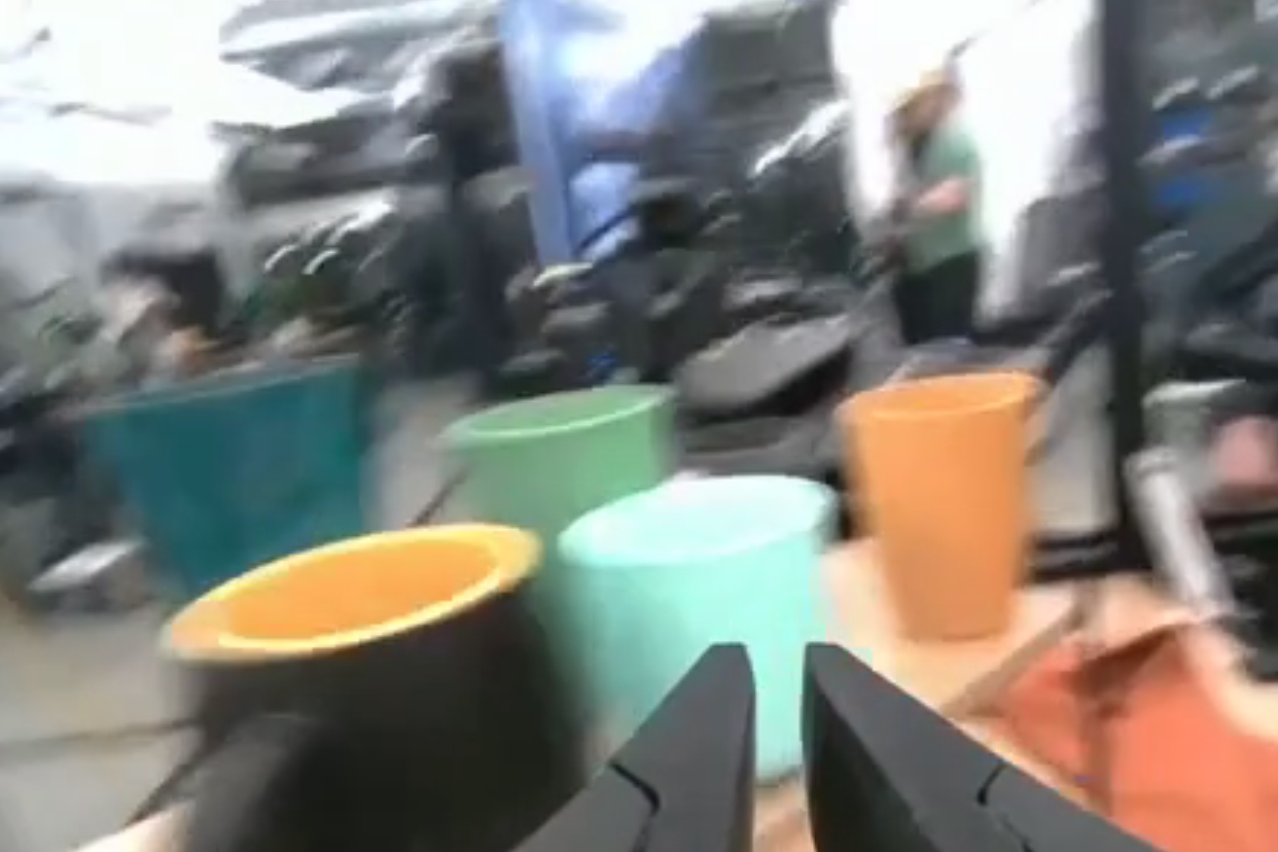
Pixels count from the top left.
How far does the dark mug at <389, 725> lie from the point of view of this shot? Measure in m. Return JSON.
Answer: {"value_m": 0.212}
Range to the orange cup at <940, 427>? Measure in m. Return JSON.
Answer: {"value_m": 0.379}
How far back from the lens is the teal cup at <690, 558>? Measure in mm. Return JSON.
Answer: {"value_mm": 288}
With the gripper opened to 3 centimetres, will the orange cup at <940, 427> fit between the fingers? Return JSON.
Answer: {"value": false}
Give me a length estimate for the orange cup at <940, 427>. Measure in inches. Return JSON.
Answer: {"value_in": 4.8}
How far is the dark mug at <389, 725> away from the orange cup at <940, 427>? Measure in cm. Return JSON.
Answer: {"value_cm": 25.1}
